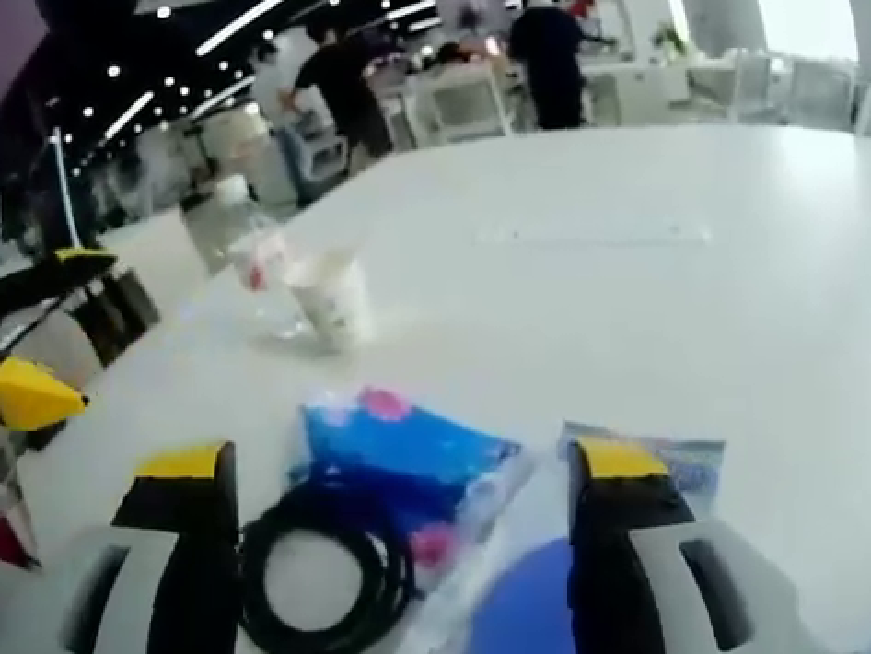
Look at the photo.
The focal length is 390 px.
Query: Set the gripper width for the paper cup at (326, 282): how wide is it? Answer in a sentence.
Result: That'd be about 6.0 cm.
Query: What size is the paper cup at (326, 282) along its longest edge? Tell me briefly.
Result: 9.2 cm.
